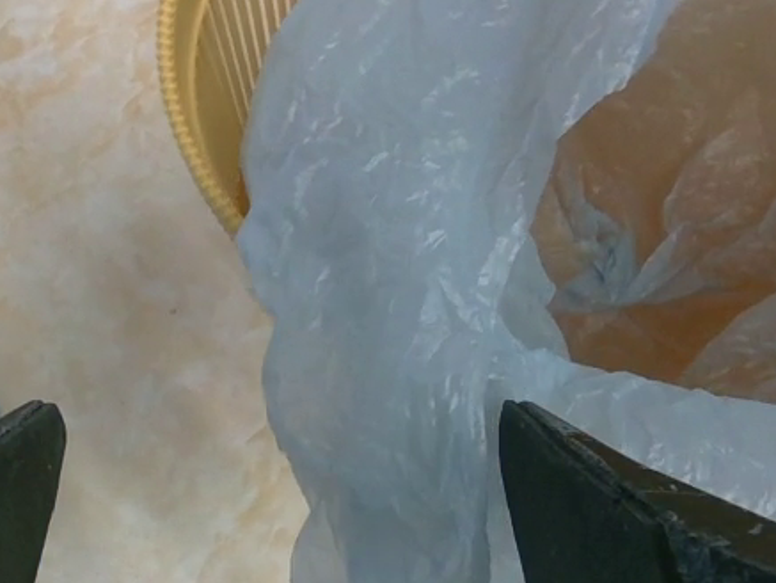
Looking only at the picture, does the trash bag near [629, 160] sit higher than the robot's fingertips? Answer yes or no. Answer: Yes.
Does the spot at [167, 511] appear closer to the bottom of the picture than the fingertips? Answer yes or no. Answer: Yes.
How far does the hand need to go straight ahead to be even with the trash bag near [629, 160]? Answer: 0.191 m in the pointing direction.
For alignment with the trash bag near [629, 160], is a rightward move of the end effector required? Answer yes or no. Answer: yes
